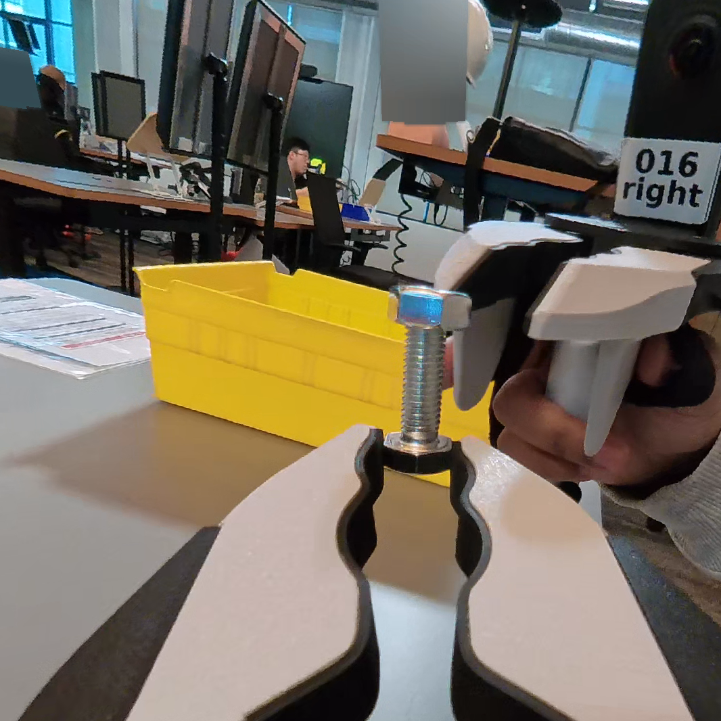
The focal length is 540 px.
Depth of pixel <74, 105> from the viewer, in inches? 171.6in
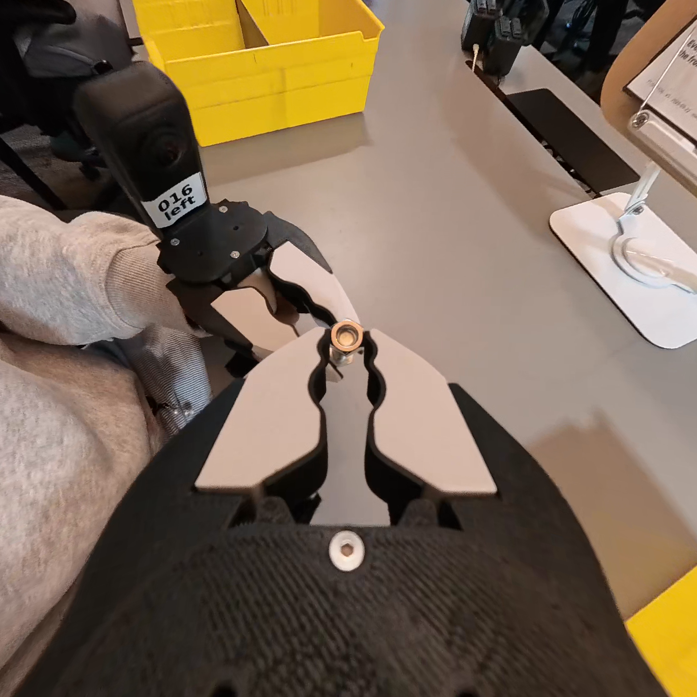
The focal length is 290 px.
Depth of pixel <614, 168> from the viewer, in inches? 18.4in
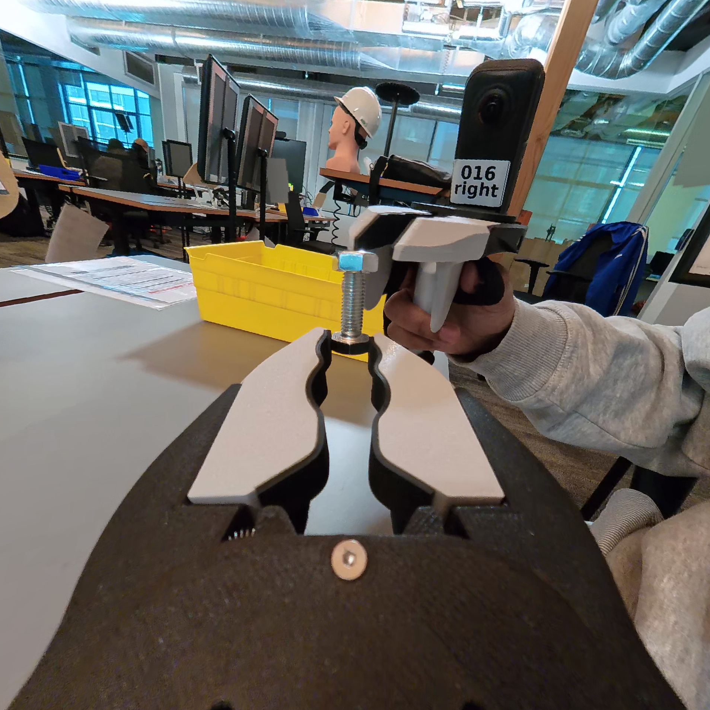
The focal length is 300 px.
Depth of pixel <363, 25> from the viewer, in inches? 142.0in
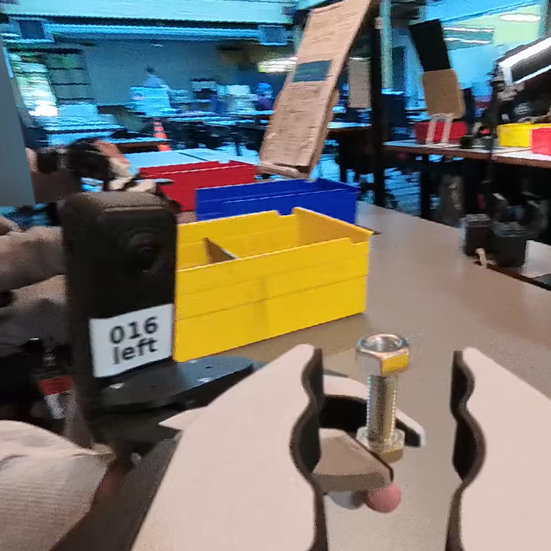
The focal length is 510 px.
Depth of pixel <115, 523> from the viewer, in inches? 3.1in
